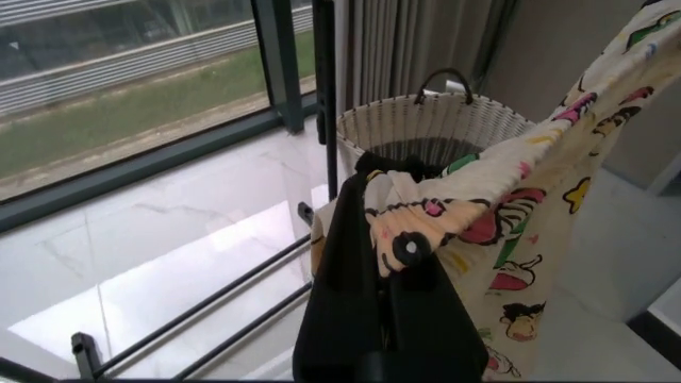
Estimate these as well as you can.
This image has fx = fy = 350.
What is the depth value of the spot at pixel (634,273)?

106.7 cm

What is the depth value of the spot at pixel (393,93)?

148.2 cm

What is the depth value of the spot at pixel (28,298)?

101.0 cm

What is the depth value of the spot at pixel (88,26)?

103.2 cm

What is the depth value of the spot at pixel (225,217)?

120.6 cm

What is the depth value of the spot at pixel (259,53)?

137.4 cm

